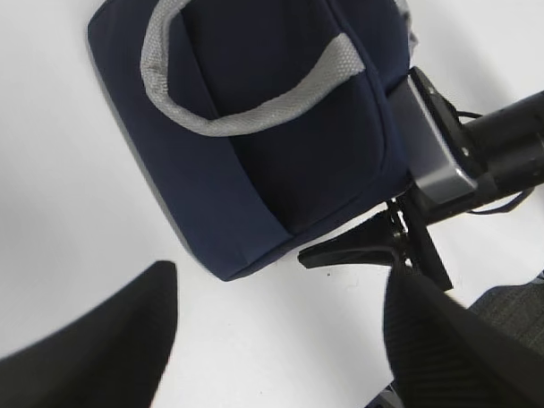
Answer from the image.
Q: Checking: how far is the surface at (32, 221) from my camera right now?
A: 327 mm
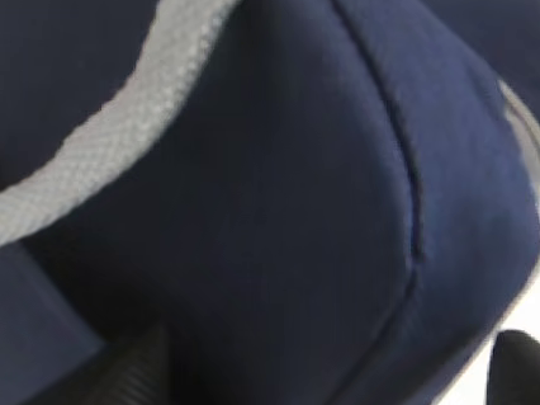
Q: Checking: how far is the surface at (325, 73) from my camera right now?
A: 93 mm
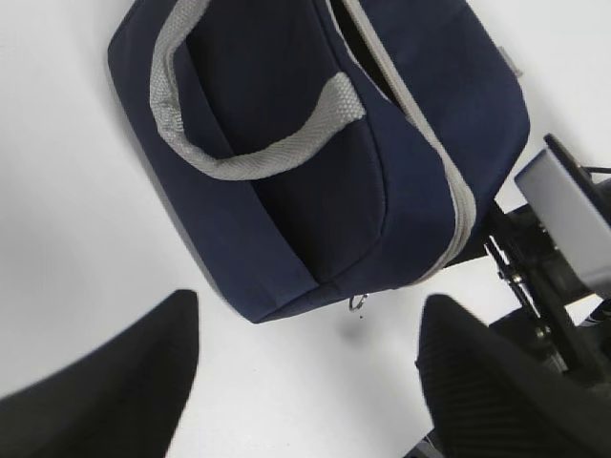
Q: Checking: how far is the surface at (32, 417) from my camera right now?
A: 63 mm
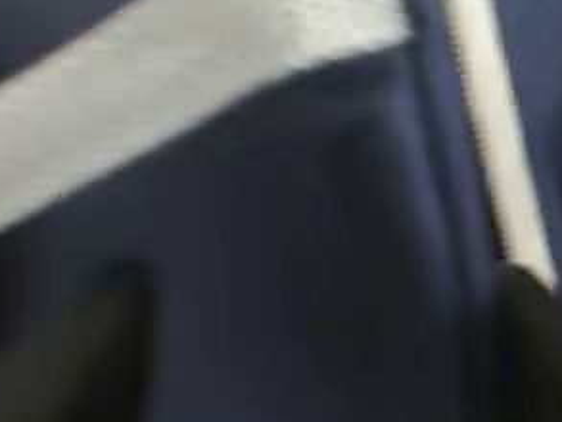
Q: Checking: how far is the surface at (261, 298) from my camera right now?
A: 111 mm
